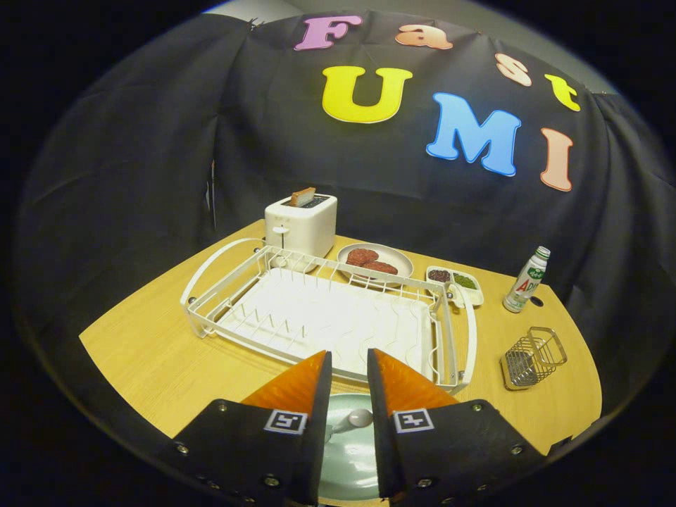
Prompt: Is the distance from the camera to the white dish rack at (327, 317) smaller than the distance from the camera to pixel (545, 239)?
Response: Yes.

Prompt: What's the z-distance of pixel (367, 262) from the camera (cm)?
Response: I'd estimate 59.2 centimeters.

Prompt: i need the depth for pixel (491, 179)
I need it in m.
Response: Roughly 0.650 meters.

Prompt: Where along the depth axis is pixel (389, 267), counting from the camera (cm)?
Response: It's roughly 57.5 centimeters from the lens.

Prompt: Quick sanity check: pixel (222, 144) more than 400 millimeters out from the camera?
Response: Yes.

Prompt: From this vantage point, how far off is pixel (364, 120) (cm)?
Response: 67.8 centimeters or so.

